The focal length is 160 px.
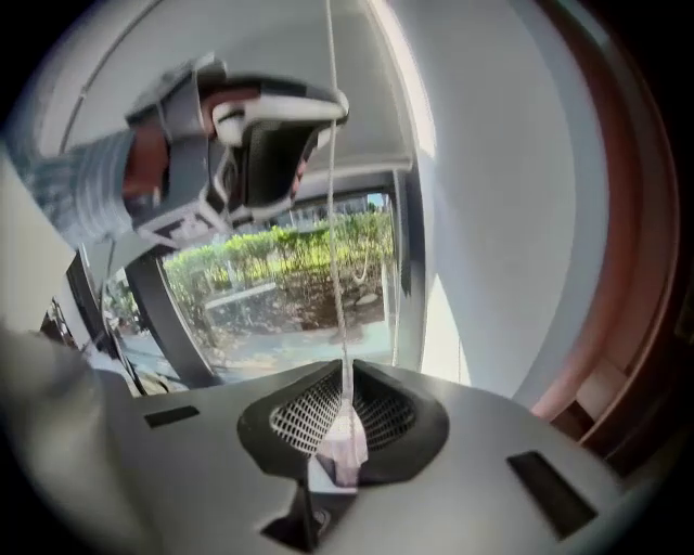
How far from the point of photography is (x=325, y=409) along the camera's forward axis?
0.273ft

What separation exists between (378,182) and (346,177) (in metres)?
0.066

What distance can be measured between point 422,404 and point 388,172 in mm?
350

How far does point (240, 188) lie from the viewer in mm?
112

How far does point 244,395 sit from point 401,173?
0.354m

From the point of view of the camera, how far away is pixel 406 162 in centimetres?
25.8

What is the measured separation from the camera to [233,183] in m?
0.111

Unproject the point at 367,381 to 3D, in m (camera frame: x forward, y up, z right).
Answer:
(0.082, -0.058, 0.011)

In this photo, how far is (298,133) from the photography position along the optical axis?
112 mm

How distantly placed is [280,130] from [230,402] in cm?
18.3

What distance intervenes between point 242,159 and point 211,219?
5.5 centimetres

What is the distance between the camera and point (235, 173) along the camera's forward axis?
0.107 meters

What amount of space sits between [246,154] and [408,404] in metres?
0.193

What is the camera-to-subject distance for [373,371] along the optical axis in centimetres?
8.6

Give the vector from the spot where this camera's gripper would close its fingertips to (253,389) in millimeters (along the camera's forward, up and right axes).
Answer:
(-47, 2, -36)

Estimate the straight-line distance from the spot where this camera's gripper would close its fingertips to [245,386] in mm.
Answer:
61

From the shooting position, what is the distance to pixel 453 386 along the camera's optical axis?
0.062 metres

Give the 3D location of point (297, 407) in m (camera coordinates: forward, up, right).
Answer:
(0.061, -0.059, -0.023)

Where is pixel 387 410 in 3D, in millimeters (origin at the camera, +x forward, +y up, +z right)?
(66, -65, 19)

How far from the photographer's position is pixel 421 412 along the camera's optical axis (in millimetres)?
50
